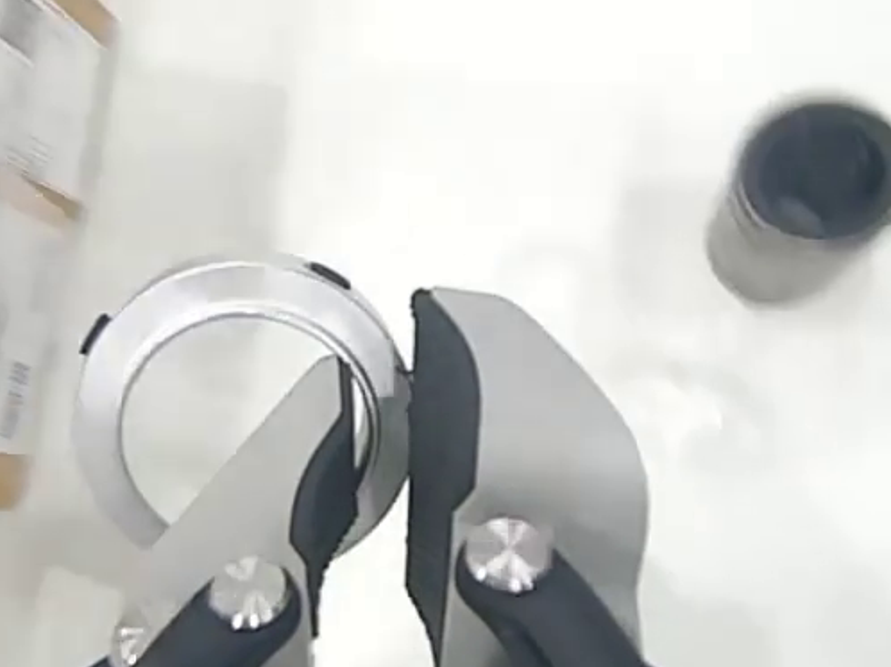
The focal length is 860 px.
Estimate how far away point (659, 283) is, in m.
0.33
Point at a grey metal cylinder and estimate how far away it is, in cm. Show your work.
Location: (822, 177)
Endpoints: (746, 140), (855, 253)
Span in pixels = sqrt((855 - 746)**2 + (253 - 140)**2) = 157 px
Physical span ~ 4.6 cm
Depth = focal length * physical span / span in pixels = 860 * 4.6 / 157 = 25.2 cm
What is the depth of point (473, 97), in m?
0.36
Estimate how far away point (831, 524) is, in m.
0.30
